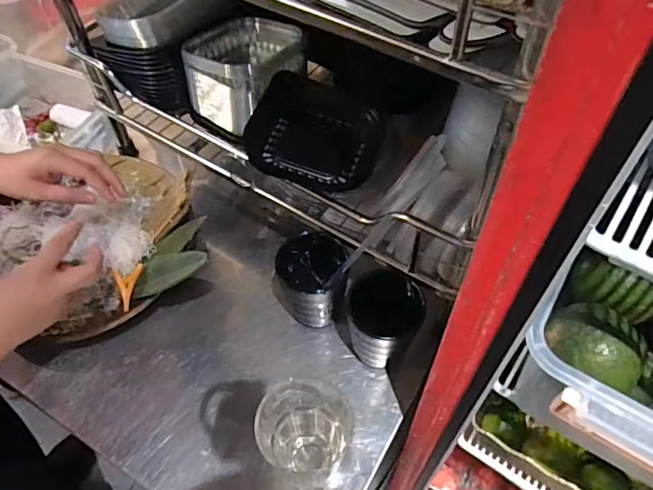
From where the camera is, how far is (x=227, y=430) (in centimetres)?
55.5

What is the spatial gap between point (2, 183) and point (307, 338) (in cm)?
37.5

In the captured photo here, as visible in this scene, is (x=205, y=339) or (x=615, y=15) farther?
(x=205, y=339)

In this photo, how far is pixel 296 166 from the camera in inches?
21.43

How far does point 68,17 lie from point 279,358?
488 millimetres

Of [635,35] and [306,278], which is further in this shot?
[306,278]

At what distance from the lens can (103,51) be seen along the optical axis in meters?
0.653

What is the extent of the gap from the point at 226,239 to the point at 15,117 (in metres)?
0.392

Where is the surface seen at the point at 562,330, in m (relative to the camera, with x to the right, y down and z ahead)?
(0.196, 0.071, 0.423)

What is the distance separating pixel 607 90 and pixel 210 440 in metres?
0.510

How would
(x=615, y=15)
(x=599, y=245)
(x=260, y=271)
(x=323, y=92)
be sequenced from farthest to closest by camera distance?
(x=260, y=271) → (x=323, y=92) → (x=599, y=245) → (x=615, y=15)

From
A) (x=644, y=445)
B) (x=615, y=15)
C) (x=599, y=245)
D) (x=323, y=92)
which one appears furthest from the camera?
(x=323, y=92)

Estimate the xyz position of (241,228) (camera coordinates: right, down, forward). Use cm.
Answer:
(-12.1, -2.4, 72.9)

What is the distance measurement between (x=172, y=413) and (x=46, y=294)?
0.647 feet

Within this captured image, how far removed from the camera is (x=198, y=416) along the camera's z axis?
571mm

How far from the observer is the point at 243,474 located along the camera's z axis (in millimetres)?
532

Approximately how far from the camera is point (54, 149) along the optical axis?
536 mm

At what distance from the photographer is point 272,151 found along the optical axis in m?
0.544

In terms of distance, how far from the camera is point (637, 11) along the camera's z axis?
15.6 cm

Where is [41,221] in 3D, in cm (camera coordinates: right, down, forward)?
(-36.6, -3.0, 65.5)

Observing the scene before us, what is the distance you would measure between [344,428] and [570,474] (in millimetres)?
274

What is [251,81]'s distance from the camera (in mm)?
572

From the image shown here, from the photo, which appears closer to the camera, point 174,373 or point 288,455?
point 288,455
